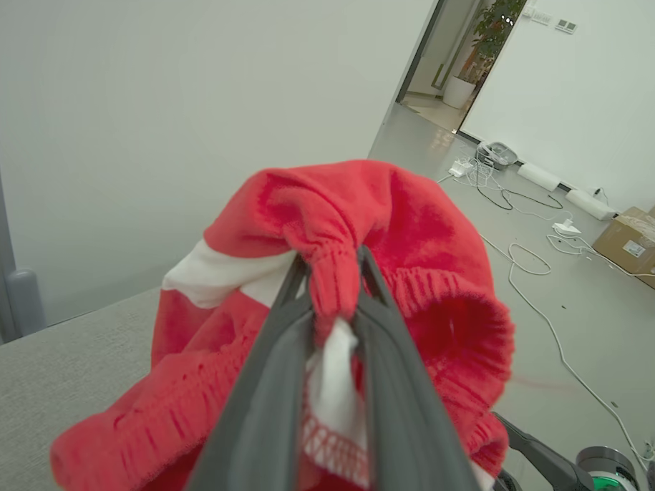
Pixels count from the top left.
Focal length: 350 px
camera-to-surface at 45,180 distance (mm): 512
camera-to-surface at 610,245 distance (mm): 2182
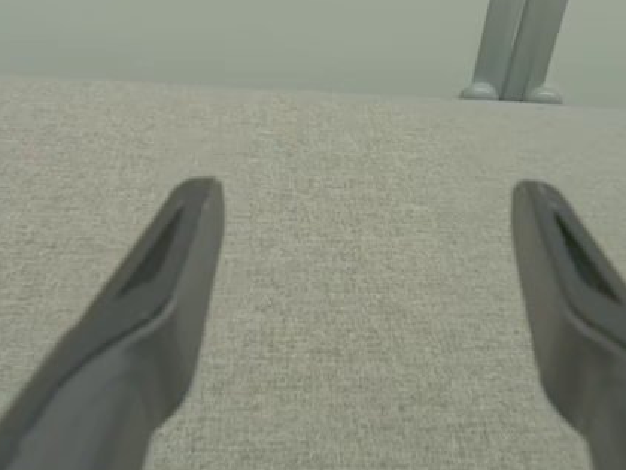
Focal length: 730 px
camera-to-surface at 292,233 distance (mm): 277
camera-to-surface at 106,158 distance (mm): 311
